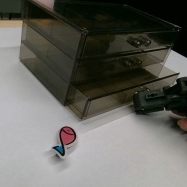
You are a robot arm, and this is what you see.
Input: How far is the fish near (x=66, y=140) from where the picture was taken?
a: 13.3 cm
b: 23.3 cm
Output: b
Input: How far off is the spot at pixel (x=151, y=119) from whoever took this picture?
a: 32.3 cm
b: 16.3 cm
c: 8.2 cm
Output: a
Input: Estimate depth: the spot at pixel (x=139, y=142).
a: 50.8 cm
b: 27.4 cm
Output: b
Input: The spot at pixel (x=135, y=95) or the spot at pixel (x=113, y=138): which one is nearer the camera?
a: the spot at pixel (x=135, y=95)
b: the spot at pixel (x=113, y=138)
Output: b
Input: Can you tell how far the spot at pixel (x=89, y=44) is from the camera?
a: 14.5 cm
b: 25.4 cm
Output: b
